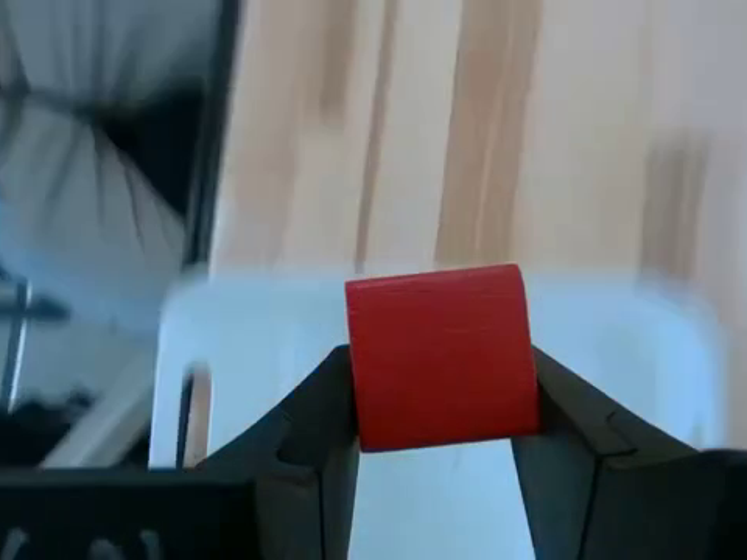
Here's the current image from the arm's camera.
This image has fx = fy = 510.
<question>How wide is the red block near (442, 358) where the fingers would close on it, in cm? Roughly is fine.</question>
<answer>roughly 3 cm</answer>
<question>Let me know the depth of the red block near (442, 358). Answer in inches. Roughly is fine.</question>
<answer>roughly 3 in</answer>
